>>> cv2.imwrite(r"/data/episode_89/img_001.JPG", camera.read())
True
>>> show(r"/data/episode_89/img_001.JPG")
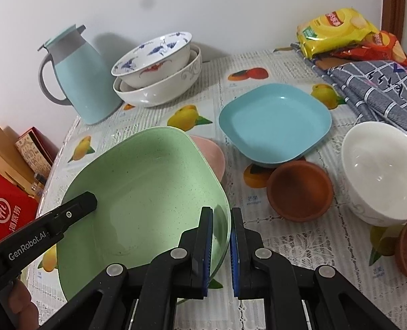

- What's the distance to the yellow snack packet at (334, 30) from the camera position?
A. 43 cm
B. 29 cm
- B.
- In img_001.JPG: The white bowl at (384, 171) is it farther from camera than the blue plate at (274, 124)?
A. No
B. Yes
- A.
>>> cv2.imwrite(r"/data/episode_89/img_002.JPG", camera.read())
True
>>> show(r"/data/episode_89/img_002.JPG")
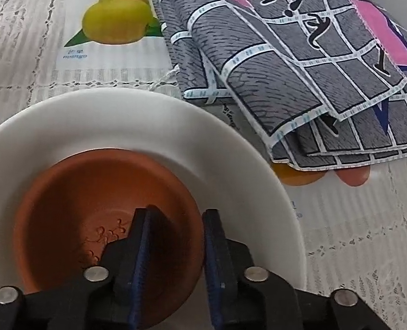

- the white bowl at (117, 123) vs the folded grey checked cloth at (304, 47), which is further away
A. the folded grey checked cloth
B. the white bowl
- A.
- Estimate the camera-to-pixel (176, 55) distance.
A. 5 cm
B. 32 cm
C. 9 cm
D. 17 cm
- D.
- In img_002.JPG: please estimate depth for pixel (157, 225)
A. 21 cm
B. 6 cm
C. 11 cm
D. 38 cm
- C.
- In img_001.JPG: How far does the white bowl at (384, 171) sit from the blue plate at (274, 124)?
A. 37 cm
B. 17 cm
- B.
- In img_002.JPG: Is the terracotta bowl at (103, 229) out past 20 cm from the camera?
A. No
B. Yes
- A.
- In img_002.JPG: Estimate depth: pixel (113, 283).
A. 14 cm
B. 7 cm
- B.
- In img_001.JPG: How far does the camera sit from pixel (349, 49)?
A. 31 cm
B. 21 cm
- A.
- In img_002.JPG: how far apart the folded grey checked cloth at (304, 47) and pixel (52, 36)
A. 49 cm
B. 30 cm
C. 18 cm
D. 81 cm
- C.
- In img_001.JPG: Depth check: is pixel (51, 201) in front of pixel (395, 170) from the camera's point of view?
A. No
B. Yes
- A.
